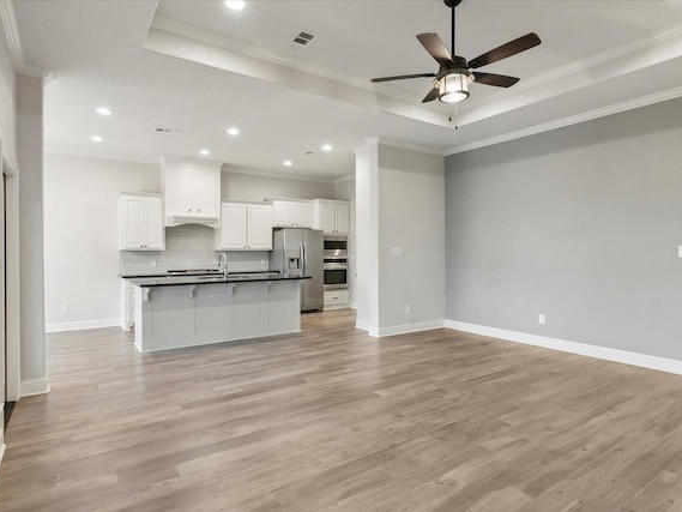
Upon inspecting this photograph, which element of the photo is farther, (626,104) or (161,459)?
(626,104)

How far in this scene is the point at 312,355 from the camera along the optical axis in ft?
15.6

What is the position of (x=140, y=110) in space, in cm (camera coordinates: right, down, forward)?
(-240, -174, 467)

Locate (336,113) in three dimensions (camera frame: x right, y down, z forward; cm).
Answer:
(-6, -172, 473)

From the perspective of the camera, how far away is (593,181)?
15.6 ft

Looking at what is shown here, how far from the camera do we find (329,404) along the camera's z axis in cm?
323

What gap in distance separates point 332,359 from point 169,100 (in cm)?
346

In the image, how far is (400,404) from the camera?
3.22m

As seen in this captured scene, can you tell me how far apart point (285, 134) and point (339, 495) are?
4788 mm

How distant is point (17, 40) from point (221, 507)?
12.0 ft

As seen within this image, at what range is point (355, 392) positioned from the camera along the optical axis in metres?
3.50

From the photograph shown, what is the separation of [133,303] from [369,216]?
13.4 ft

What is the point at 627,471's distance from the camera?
2.25 metres

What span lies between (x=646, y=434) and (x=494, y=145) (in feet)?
14.1

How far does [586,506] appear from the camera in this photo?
193cm

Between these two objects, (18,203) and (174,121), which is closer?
(18,203)

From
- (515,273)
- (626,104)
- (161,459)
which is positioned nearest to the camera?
(161,459)

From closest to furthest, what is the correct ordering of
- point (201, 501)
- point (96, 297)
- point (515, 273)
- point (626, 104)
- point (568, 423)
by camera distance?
point (201, 501) → point (568, 423) → point (626, 104) → point (515, 273) → point (96, 297)

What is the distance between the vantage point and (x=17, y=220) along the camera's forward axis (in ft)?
11.0

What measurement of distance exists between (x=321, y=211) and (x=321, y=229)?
1.29 feet

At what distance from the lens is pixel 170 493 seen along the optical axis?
203cm

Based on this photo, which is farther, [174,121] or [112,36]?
[174,121]

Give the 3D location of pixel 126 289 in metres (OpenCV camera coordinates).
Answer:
(-3.48, 0.54, 6.32)
